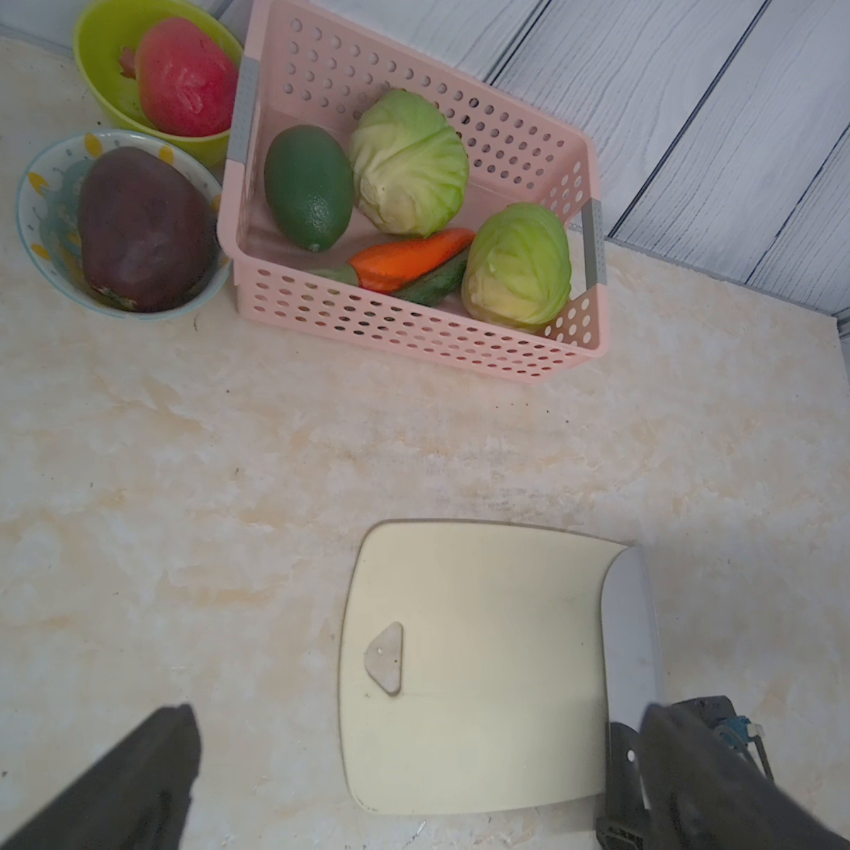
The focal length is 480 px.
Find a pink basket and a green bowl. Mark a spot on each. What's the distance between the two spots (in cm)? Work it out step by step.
Pink basket: pixel (319, 69), depth: about 37.7 cm
Green bowl: pixel (102, 30), depth: about 33.0 cm
Difference across the image: about 14.4 cm
Depth difference = 37.7 - 33.0 = 4.7 cm
Distance = sqrt(difference across the image^2 + depth difference^2) = sqrt(14.4^2 + 4.7^2) = 15.1 cm
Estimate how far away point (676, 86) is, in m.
0.416
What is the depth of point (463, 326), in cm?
34.6
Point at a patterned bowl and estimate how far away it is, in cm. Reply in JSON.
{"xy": [50, 184], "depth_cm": 28.7}
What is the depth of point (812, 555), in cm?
54.3
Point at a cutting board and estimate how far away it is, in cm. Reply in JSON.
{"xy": [475, 730], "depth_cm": 35.3}
